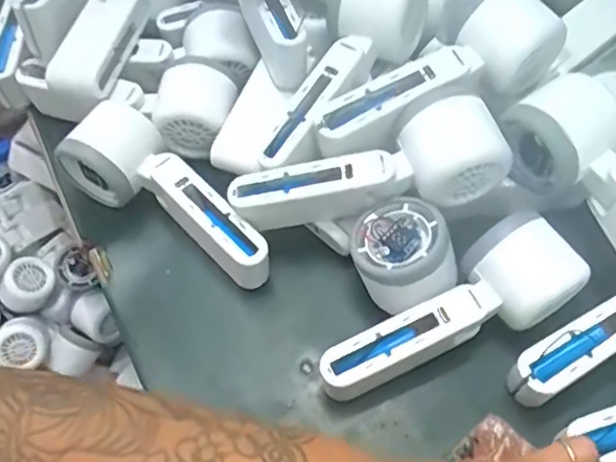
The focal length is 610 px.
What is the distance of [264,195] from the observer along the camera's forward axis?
0.367 meters

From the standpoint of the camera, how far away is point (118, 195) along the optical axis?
42.3 cm

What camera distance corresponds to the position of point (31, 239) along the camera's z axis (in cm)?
76.7

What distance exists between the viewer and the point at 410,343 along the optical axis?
0.341 metres

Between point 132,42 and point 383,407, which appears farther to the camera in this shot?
point 132,42

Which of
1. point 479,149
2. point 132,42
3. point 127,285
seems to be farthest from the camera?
point 132,42

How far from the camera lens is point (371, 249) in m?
0.362

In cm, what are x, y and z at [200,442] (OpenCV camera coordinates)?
(-4.6, 9.0, 26.1)

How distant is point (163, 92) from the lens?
43.4 centimetres

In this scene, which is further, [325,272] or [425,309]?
[325,272]

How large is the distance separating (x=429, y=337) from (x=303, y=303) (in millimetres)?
104

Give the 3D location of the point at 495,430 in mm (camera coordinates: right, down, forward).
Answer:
(97, 103, 318)

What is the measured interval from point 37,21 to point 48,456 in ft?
1.042

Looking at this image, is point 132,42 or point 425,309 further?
point 132,42

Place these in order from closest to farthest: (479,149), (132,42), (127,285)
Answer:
(479,149)
(127,285)
(132,42)

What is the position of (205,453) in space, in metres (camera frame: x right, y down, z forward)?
(-0.043, 0.093, 0.257)

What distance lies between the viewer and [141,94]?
17.05 inches

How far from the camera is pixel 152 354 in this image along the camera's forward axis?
0.401 metres

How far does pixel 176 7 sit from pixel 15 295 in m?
0.429

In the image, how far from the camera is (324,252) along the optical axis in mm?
408

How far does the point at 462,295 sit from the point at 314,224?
0.349 feet

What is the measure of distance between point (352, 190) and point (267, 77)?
0.120 m
